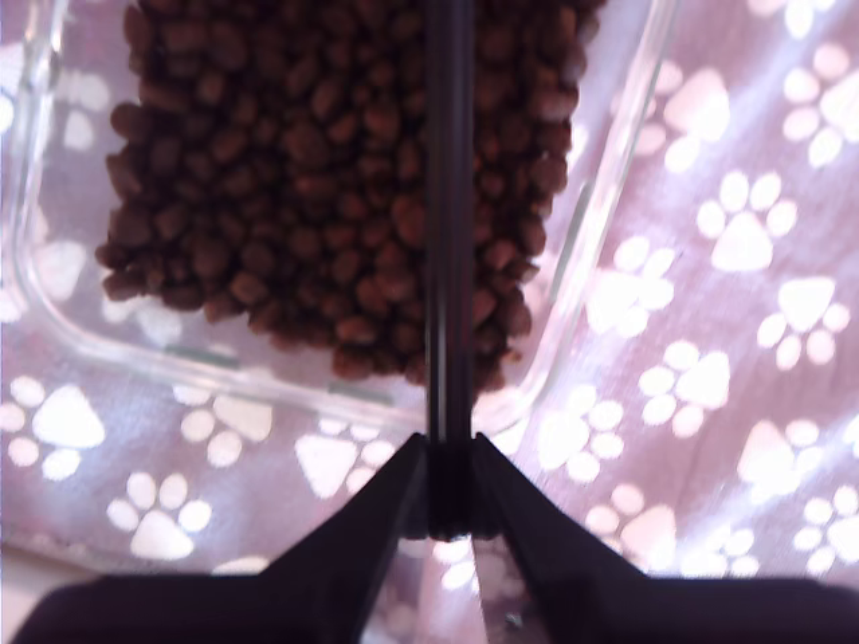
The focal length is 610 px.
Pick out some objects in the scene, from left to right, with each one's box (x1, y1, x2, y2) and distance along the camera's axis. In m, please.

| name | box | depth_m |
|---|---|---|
| clear plastic container | [3, 0, 676, 433] | 0.175 |
| brown kibble piece | [102, 270, 146, 302] | 0.139 |
| brown kibble piece | [109, 205, 152, 248] | 0.140 |
| brown kibble piece | [110, 103, 153, 145] | 0.136 |
| brown kibble piece | [123, 5, 154, 54] | 0.128 |
| brown kibble piece | [160, 20, 208, 54] | 0.129 |
| brown kibble piece | [161, 284, 204, 311] | 0.146 |
| brown kibble piece | [192, 239, 232, 279] | 0.144 |
| brown kibble piece | [203, 292, 243, 323] | 0.144 |
| brown kibble piece | [208, 21, 250, 72] | 0.135 |
| brown kibble piece | [209, 127, 250, 165] | 0.142 |
| brown kibble piece | [230, 271, 268, 306] | 0.142 |
| brown kibble piece | [333, 346, 373, 381] | 0.141 |
| brown kibble piece | [336, 315, 378, 345] | 0.142 |
| brown kibble piece | [356, 276, 389, 319] | 0.144 |
| brown kibble piece | [374, 270, 417, 303] | 0.142 |
| brown kibble piece | [472, 288, 497, 327] | 0.140 |
| brown kibble piece | [518, 217, 546, 256] | 0.143 |
| brown kibble piece | [530, 157, 568, 195] | 0.139 |

